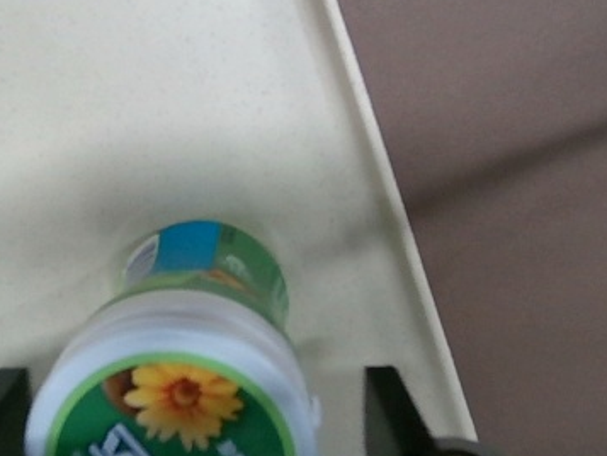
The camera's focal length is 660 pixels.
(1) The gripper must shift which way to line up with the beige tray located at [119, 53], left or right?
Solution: Left, I think.
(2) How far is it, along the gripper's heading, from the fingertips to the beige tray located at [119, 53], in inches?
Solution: It's 1.7in.
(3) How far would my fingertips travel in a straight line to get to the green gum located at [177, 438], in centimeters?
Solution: My estimate: 4.2cm.
